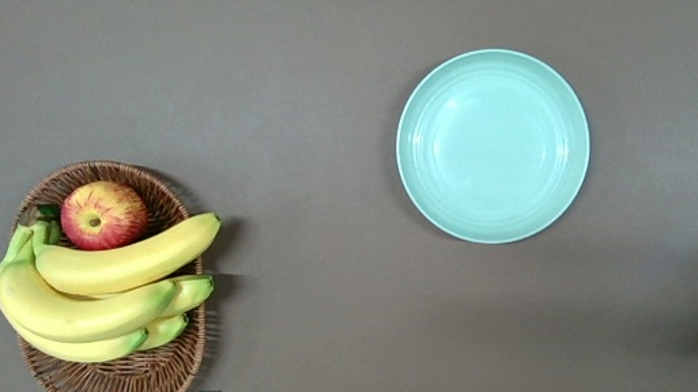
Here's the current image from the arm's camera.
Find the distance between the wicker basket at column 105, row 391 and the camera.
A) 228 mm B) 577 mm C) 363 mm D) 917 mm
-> B) 577 mm
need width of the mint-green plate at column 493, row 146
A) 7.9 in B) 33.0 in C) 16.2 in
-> A) 7.9 in
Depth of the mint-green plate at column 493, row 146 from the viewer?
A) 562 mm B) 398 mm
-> A) 562 mm
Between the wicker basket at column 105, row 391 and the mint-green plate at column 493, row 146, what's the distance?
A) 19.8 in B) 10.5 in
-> A) 19.8 in
